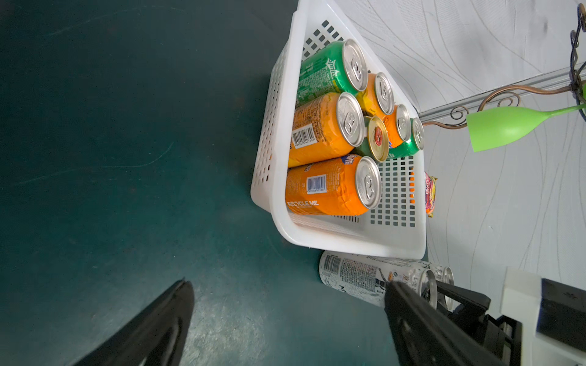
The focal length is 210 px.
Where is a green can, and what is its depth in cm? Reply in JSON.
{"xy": [334, 70], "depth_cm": 21.8}
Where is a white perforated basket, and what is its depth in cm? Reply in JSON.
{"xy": [385, 233], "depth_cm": 39.0}
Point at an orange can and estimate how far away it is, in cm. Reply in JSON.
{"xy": [336, 187], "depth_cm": 21.4}
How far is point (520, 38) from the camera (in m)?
0.494
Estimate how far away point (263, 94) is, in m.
0.290
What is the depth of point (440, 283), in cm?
25.7
